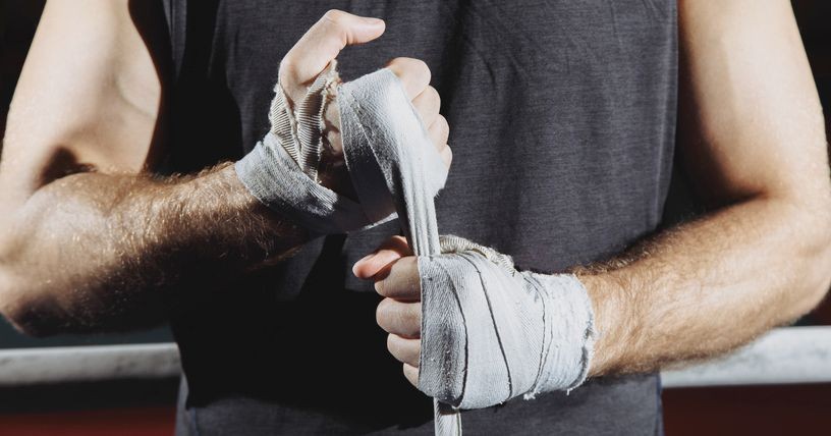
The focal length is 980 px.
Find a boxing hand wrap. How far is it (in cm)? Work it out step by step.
Location: (362, 153)
Endpoints: (250, 189), (419, 118)
Apparent size = √((419 − 250)² + (189 − 118)²) = 183 px
Real size ≈ 11.5 cm
Distance from the camera = focal length × real size ÷ apparent size = 980 × 11.5 ÷ 183 = 61.6 cm
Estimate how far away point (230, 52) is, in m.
0.781
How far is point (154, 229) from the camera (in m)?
0.697
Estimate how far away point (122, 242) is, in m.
0.705
